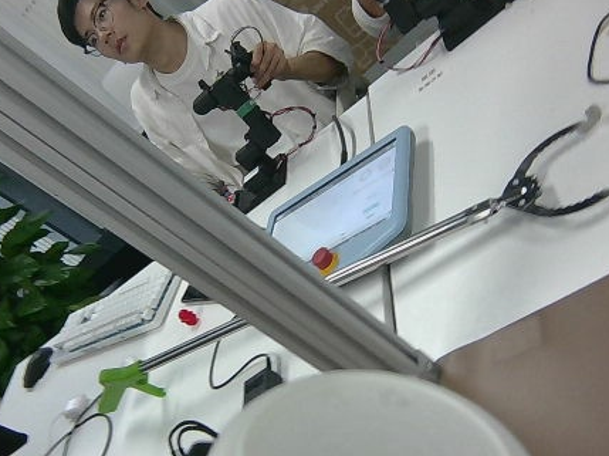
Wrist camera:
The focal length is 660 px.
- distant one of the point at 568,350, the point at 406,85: the point at 406,85
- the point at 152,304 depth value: 1.232 metres
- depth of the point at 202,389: 0.987 metres
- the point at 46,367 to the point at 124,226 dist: 1.234 metres
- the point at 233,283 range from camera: 0.483 metres
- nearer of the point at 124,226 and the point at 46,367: the point at 124,226
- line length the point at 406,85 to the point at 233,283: 0.689 metres
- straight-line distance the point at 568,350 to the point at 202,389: 0.620 metres
